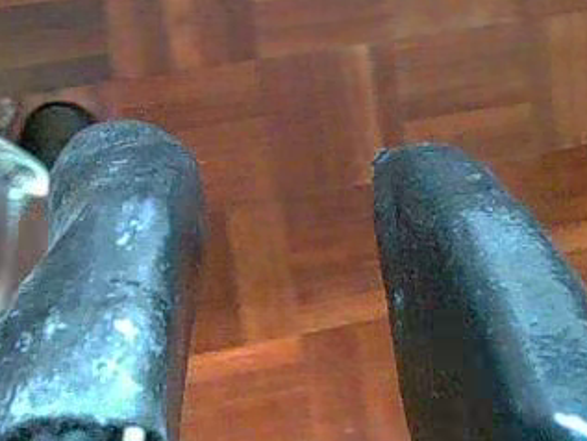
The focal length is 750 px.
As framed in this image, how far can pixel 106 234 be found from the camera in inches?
2.61

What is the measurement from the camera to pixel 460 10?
72.5 centimetres

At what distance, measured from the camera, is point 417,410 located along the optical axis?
0.09 metres

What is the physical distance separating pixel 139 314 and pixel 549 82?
0.77 meters

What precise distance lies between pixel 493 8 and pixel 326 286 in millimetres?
325

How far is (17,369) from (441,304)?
3.9 centimetres

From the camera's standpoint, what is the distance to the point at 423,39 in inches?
28.64

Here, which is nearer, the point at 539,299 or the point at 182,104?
the point at 539,299

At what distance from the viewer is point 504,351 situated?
0.06m

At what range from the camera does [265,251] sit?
0.74m

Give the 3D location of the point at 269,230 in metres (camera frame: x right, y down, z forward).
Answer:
(-0.026, 0.008, 0.734)

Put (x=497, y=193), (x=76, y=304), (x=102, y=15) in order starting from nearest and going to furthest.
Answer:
1. (x=76, y=304)
2. (x=497, y=193)
3. (x=102, y=15)

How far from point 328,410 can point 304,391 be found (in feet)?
0.11

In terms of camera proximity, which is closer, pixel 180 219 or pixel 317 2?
pixel 180 219

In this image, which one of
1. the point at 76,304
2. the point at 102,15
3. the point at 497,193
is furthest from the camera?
the point at 102,15

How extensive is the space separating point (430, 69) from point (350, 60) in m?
0.08

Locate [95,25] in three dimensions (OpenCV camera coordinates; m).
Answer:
(-0.183, -0.178, 0.651)

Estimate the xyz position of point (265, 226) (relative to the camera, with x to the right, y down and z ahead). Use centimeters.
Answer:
(-2.9, 0.5, 73.2)

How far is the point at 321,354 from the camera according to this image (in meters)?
0.77

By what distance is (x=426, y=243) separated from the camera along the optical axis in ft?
0.26

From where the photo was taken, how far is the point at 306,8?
69.7 cm

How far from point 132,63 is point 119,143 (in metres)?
0.61

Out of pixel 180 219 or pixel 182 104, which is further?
pixel 182 104
